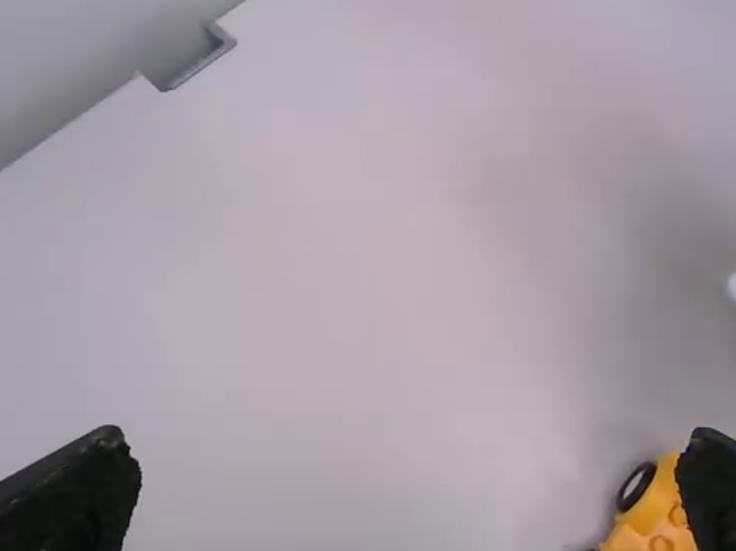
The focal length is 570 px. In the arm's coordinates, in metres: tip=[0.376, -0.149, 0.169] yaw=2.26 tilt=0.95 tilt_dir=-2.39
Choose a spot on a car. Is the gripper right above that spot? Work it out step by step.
Car: at (646, 540)
Spot straight below the gripper: (440, 521)
Gap right in the image ≈ 0.090 m
Gap up in the image ≈ -0.009 m
Image right, in the arm's axes = (cos(yaw), sin(yaw)) = (cos(2.26), sin(2.26)) = (-0.636, 0.772)
Image up, in the arm's axes = (-sin(yaw), cos(yaw)) = (-0.772, -0.636)
Move = gap right × image right + gap up × image up = 0.090 × (-0.636, 0.772) + (-0.009) × (-0.772, -0.636) = (-0.050, 0.075) m
New position = tip + move = (0.376, -0.149) + (-0.050, 0.075) = (0.326, -0.074) m
Length of the move = √((-0.050)² + 0.075²) = 0.090 m
Lined up (within 0.02 m)? 0.090 ≥ 0.02, so no
